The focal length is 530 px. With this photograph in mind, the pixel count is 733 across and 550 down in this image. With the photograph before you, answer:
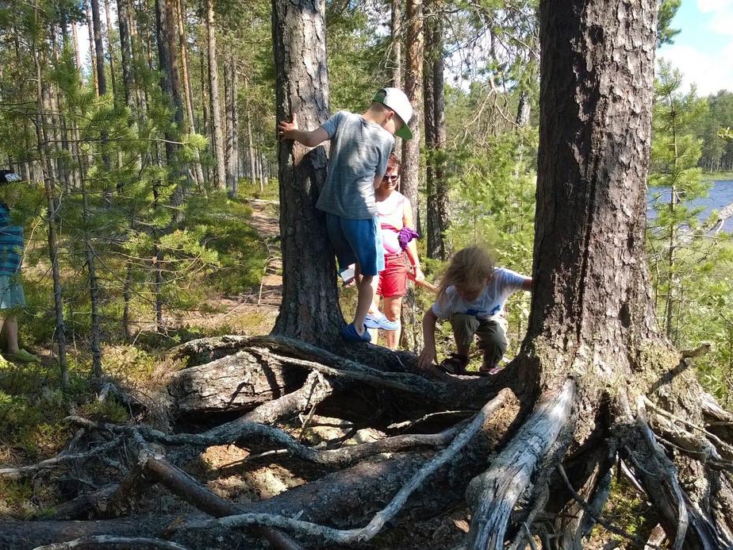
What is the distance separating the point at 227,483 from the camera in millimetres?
3959

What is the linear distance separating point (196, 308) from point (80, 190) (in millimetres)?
1884

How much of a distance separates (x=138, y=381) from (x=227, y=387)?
0.83 metres

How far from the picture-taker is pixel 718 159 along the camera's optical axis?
11.2m

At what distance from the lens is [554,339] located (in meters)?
2.79

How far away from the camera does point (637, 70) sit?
258cm

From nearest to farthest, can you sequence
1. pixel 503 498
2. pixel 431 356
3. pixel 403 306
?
pixel 503 498, pixel 431 356, pixel 403 306

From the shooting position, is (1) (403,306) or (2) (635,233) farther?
(1) (403,306)

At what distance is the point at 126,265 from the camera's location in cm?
579

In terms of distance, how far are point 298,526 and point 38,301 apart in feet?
11.5

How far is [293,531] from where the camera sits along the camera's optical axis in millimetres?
2137

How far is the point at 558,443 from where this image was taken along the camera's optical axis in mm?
2500

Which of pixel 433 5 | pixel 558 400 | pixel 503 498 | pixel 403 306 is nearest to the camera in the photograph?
pixel 503 498

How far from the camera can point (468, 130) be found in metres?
9.94

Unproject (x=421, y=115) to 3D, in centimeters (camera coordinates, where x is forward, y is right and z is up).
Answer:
(1639, 169, 491)

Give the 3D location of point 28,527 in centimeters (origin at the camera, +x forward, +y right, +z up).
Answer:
(219, -141, -106)

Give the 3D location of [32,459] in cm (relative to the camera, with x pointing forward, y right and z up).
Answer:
(333, -213, -118)

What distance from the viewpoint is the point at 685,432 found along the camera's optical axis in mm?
2619

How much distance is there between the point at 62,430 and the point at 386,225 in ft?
9.92

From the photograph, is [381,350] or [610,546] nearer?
[610,546]

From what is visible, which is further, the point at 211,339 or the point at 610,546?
the point at 211,339

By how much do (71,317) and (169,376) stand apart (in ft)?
4.63

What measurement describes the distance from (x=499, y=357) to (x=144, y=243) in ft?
9.98
